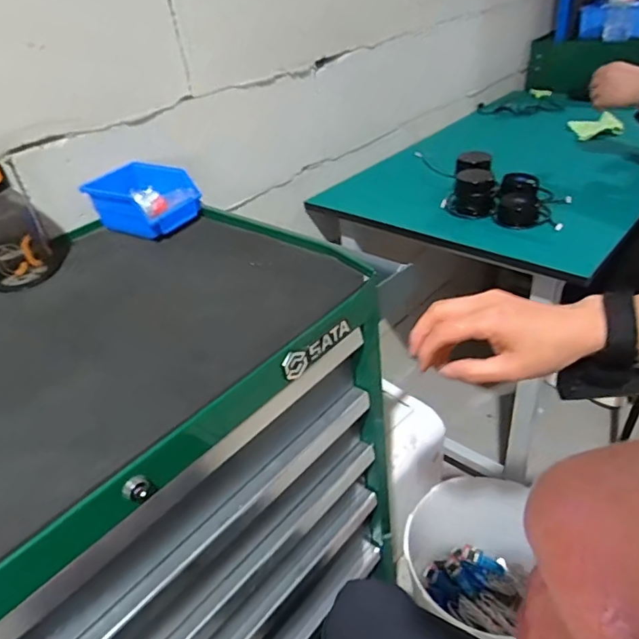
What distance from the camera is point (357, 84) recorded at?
1.365 meters

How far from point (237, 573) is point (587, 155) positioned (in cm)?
110.6

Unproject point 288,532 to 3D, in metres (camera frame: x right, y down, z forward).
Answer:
(-0.041, 0.280, 0.668)

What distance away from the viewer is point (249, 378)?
490 millimetres

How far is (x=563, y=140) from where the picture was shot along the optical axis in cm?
121.9

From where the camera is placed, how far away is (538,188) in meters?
1.012

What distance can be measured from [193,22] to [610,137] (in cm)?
108.6

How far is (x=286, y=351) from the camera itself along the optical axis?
0.519 meters

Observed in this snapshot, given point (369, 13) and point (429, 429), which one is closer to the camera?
point (429, 429)

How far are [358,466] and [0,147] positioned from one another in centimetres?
65.7

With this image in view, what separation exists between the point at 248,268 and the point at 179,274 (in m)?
0.085

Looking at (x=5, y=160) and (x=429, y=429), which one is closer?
(x=5, y=160)

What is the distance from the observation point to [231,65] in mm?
1504

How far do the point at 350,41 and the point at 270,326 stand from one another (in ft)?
3.611

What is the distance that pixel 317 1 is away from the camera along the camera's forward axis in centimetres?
123.6

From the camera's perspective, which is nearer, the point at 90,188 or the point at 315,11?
the point at 90,188

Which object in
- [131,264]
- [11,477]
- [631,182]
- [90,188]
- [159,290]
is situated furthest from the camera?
[631,182]

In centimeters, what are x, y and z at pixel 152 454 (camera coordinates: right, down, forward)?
(-13.9, 11.2, 42.6)

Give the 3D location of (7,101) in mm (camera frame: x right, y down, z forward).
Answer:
(-415, -289, 691)

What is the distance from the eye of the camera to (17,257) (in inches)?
25.89

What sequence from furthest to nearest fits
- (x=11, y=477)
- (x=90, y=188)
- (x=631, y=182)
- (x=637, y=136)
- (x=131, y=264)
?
(x=637, y=136)
(x=631, y=182)
(x=90, y=188)
(x=131, y=264)
(x=11, y=477)

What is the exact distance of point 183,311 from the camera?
58.4 cm

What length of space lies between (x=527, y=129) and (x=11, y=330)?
1262 millimetres
